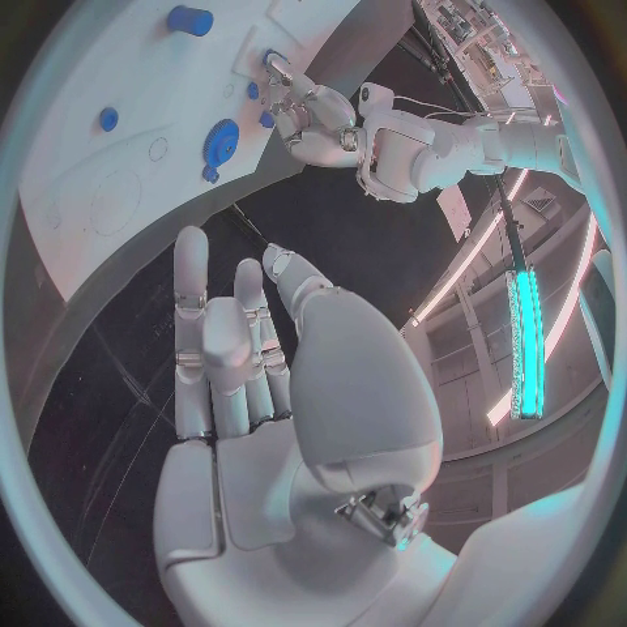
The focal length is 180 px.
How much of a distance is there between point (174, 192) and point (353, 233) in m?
0.95

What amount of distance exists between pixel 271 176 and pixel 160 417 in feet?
2.57

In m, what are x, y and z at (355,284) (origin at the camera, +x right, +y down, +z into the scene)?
(0.300, -0.145, 1.052)

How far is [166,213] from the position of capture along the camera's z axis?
0.19 m

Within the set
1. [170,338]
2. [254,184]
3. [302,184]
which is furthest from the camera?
[302,184]

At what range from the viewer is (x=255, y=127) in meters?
0.23

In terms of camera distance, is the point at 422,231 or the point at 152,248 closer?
the point at 152,248

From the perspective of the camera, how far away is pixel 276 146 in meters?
0.35

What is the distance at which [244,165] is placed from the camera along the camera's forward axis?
298 millimetres

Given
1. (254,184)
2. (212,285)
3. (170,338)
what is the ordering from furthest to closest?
(212,285) > (170,338) > (254,184)

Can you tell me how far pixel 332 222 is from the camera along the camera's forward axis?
0.97m

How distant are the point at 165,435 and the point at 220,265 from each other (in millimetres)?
650

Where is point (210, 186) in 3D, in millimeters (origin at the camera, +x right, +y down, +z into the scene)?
(-167, -177, 248)

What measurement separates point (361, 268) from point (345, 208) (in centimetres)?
30.2

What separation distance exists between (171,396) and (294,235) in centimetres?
90.4

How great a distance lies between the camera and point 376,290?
3.460ft

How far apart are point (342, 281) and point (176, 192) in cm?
94.5

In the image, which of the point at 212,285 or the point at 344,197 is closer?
the point at 212,285

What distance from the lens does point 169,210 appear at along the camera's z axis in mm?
190

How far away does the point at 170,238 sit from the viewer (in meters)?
0.23

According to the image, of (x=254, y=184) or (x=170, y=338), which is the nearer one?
(x=254, y=184)

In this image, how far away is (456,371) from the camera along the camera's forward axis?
81.39 inches

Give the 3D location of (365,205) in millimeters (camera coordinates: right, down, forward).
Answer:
(337, -502, 920)
